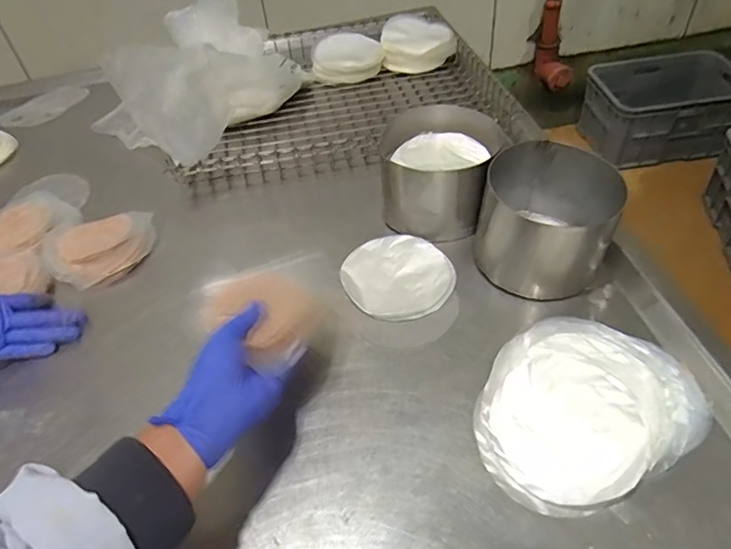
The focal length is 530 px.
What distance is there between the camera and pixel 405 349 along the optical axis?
0.53 metres

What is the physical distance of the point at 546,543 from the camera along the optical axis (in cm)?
41.1

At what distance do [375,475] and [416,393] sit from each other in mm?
86

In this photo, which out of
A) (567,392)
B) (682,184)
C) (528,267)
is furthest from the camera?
(682,184)

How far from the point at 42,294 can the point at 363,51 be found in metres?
0.68

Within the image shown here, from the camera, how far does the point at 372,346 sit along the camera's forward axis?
1.776 feet

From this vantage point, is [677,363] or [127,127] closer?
[677,363]

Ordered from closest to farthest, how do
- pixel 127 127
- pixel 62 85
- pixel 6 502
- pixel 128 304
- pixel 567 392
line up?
1. pixel 6 502
2. pixel 567 392
3. pixel 128 304
4. pixel 127 127
5. pixel 62 85

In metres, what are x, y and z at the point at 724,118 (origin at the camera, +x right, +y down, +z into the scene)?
(1.271, -0.551, 1.867)

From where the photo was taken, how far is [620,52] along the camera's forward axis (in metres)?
2.26

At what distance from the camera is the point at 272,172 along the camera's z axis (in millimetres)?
772

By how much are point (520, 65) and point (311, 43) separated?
149.1cm

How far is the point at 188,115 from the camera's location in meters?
0.67

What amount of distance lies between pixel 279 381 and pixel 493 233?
0.28m

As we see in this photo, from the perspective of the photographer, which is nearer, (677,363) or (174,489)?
(174,489)

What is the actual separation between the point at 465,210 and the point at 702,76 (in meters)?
1.93

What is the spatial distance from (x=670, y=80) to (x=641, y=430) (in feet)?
6.80

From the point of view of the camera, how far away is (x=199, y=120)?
0.70 meters

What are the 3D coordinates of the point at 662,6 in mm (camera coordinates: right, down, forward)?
(1232, -1110, 2186)

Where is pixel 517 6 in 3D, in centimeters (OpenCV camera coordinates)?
(61.5, -108.4, 213.4)

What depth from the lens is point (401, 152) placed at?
66.9 cm

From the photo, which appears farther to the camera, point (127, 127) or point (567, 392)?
point (127, 127)

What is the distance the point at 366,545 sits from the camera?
1.385ft
